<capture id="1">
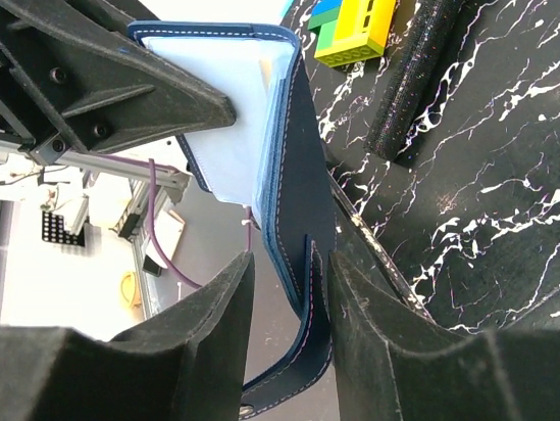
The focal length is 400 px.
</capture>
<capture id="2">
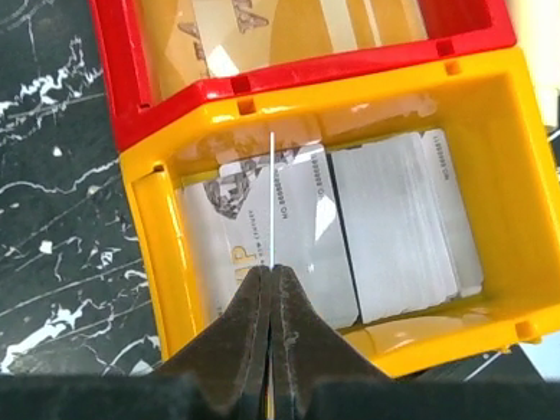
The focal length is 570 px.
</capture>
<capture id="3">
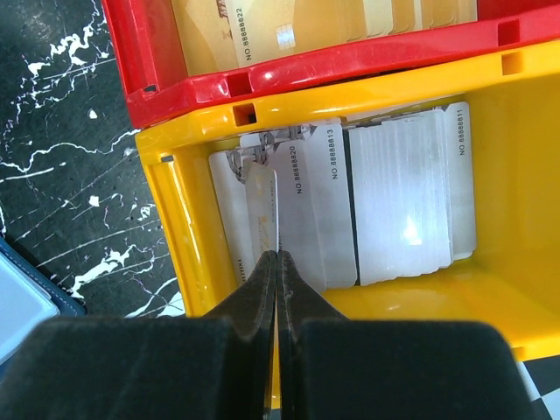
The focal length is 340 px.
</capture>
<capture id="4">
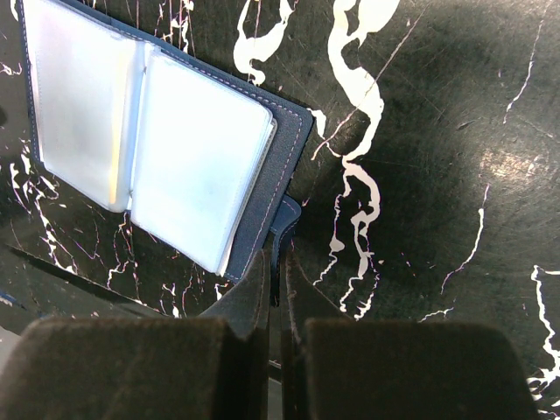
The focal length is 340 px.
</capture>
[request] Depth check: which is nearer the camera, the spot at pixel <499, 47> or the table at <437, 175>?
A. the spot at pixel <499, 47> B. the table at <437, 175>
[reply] A.
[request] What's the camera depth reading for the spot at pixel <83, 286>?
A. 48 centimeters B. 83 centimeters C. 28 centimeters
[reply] C.
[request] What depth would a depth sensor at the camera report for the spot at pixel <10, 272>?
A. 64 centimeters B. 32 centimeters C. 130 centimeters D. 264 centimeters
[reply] B.
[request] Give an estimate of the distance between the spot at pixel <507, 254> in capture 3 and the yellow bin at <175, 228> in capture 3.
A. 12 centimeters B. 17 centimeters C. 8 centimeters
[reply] B.
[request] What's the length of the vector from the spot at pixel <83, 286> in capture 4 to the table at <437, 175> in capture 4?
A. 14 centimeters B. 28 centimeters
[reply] B.
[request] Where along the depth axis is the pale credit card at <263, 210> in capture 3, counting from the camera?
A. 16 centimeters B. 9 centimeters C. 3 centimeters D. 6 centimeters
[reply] A.
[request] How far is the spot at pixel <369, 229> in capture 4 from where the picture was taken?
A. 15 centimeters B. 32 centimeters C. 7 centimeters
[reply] A.
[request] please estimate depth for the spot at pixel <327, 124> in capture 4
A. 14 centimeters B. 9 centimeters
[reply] A.
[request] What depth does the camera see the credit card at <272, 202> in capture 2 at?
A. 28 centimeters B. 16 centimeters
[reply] A.
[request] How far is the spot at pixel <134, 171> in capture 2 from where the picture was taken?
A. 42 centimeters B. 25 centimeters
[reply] B.
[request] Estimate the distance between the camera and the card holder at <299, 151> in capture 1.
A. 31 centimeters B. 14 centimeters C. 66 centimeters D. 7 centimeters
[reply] B.
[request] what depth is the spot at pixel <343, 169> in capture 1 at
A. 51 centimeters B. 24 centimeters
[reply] A.
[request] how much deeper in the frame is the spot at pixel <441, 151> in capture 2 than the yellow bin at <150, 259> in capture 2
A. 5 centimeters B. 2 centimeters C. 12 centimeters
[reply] A.
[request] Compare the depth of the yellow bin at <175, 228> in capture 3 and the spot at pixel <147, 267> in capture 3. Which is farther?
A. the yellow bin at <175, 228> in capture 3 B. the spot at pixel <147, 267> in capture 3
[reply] B.
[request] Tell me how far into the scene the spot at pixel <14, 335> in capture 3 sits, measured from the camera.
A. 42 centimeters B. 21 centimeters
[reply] B.
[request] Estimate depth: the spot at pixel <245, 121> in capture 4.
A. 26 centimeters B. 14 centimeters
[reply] B.
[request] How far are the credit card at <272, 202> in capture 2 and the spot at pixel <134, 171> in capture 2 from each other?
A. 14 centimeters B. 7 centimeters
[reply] B.
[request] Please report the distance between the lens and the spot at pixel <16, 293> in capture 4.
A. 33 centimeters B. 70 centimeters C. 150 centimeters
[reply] A.
